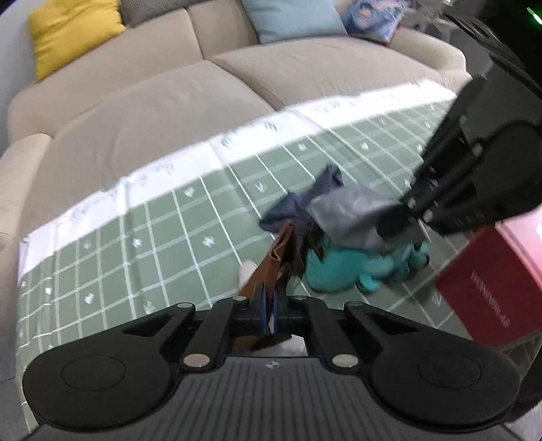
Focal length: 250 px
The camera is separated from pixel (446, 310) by 208 millimeters.
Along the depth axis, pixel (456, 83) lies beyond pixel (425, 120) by 259 millimeters.
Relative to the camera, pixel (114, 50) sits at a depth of 657 millimeters.
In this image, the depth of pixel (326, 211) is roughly 212 millimeters.
